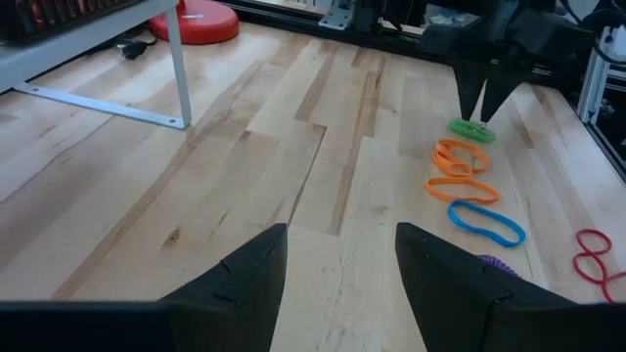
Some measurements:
Operator: The black basket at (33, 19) sideways from the fingers: how far?
Robot: Left 156 millimetres
Operator: Determine if the end effector, advanced 44 millimetres along its pointing direction, would still be short of the black basket.
Robot: Yes
Operator: Operator here: in the gripper camera, should I jog up or down to aim at the black basket?
Robot: Up
